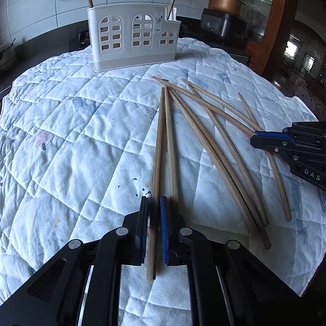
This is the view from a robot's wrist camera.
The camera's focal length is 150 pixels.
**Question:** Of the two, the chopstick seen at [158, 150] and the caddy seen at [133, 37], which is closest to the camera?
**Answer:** chopstick

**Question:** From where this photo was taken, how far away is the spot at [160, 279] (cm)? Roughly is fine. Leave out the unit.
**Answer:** 9

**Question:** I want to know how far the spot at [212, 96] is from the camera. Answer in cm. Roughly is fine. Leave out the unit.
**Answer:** 23

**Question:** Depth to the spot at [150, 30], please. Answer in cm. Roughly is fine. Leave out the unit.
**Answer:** 22

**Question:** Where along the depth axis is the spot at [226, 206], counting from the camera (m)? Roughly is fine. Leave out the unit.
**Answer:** 0.13

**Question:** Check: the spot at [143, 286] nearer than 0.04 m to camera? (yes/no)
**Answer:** no

